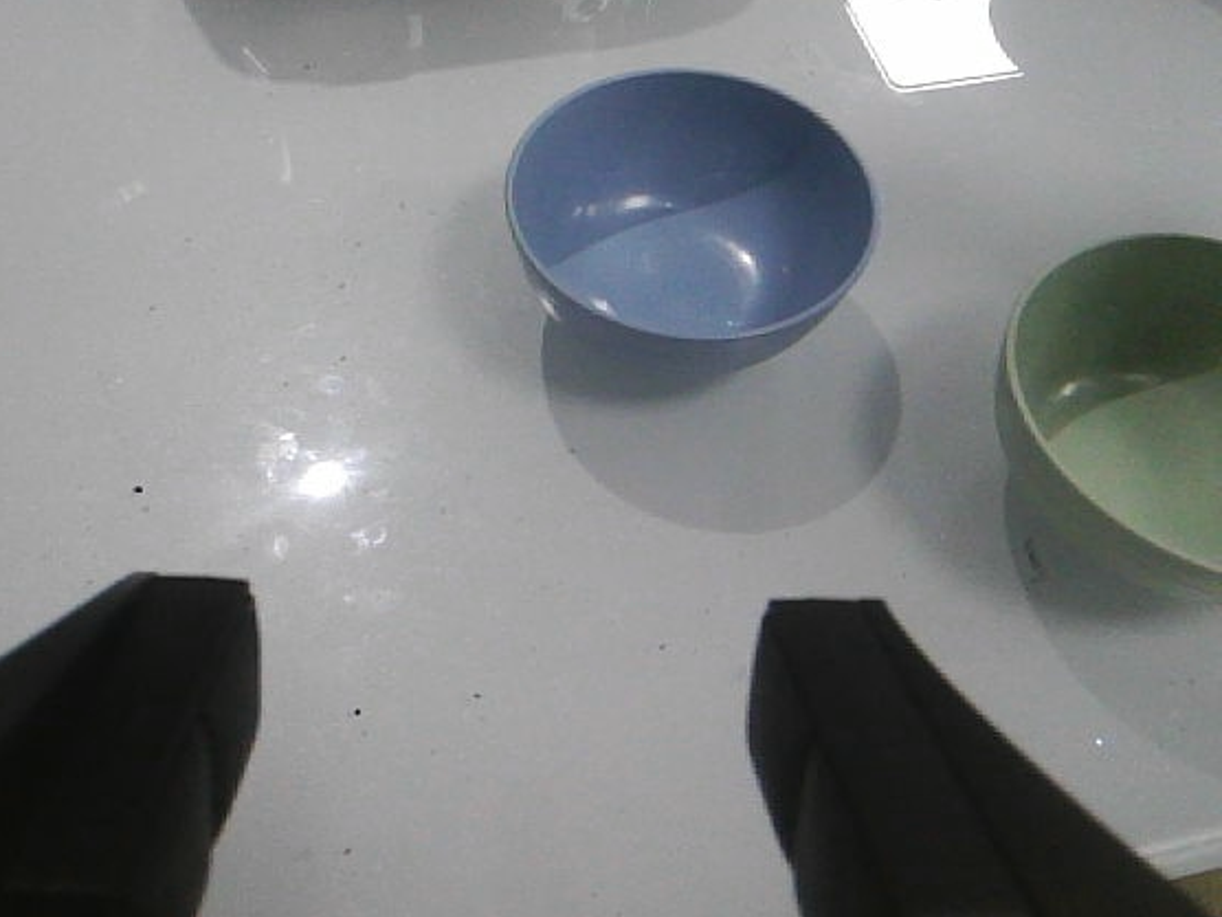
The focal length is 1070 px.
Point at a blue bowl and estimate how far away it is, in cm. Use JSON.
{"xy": [691, 214], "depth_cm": 45.3}
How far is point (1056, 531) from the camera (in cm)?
37.8
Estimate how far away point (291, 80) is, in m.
0.511
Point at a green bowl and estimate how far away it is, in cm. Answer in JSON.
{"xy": [1113, 350], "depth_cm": 40.0}
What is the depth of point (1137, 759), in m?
0.336
